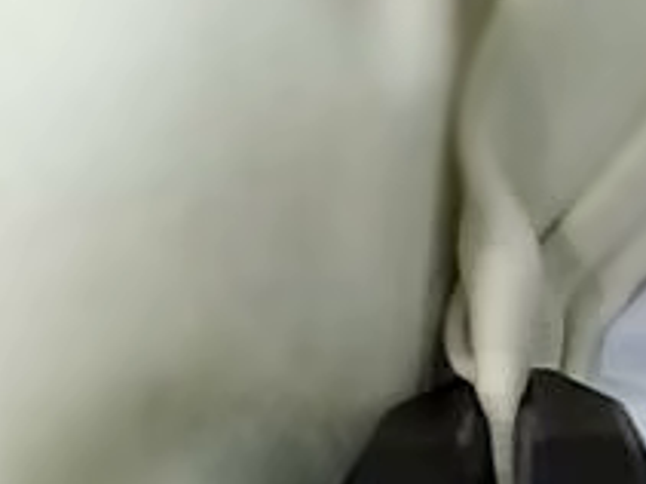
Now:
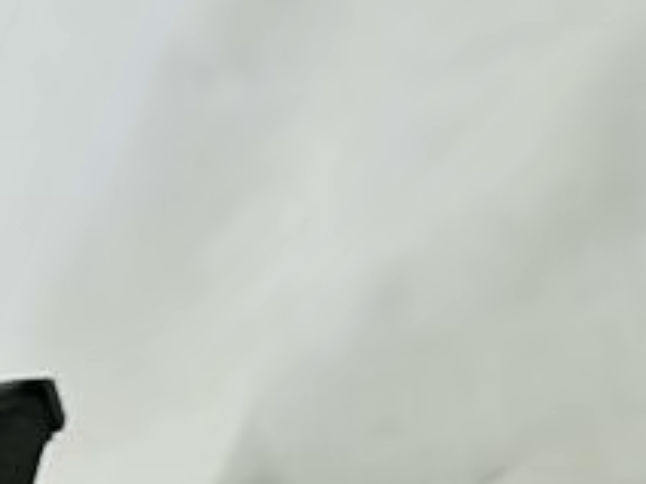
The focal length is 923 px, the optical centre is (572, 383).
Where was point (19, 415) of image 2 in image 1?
on the gripper
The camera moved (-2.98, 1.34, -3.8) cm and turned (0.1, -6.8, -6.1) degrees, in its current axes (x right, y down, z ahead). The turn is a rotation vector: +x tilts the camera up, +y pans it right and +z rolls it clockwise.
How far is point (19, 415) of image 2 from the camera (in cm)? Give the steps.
In image 1: it moves with the camera, so can't triangulate
Estimated depth ≈ 9.3 cm
